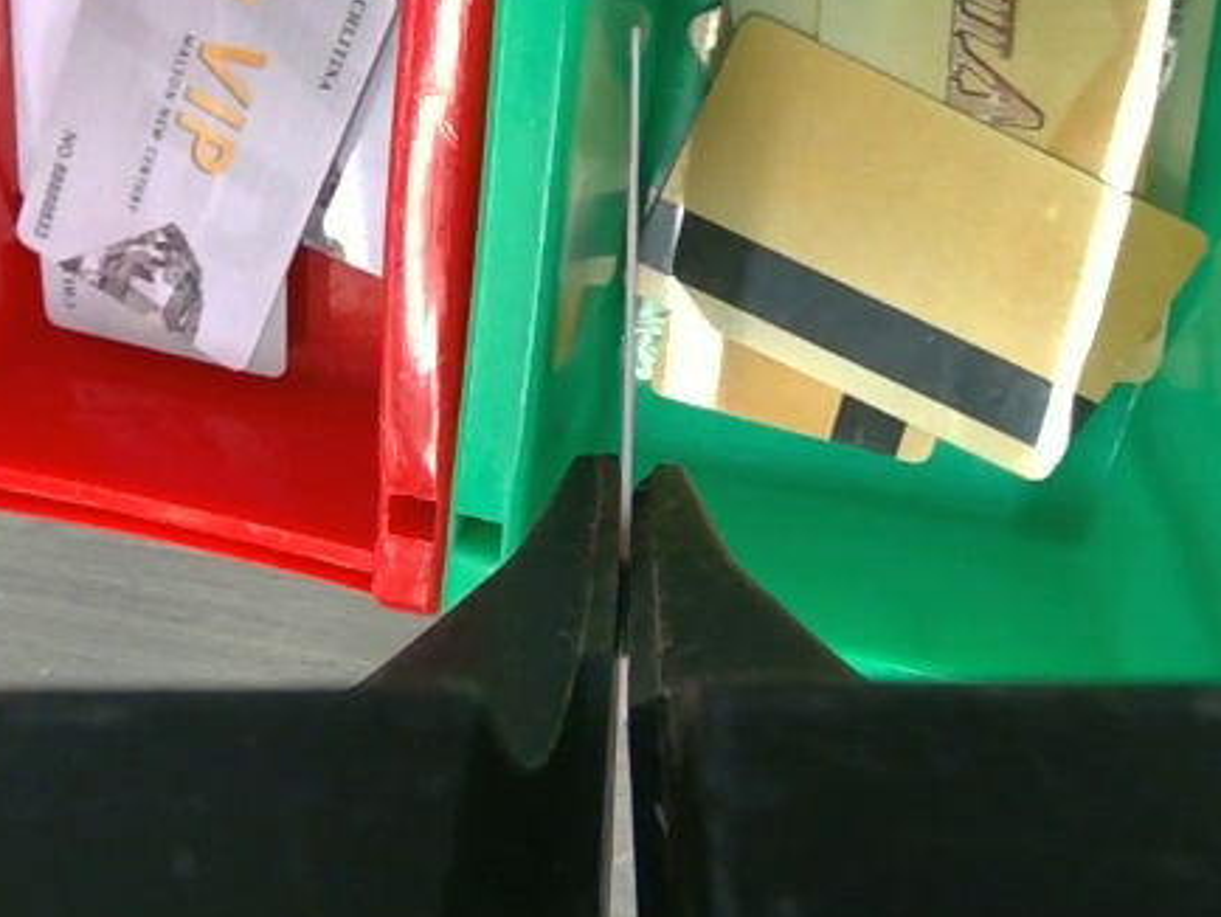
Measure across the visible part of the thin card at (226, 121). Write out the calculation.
True size: about 5.3 cm
Edges: (67, 55), (330, 164)
Size in pixels = sqrt((330 - 67)^2 + (164 - 55)^2) = 285 px
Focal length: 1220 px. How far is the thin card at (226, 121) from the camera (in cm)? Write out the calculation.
Depth = focal length * true size / size in pixels = 1220 * 5.3 / 285 = 22.7 cm
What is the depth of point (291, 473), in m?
0.228
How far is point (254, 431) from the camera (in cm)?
23.4
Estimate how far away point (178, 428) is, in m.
0.233
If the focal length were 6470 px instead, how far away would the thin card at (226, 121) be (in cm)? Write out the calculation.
Depth = focal length * true size / size in pixels = 6470 * 5.3 / 285 = 120.3 cm
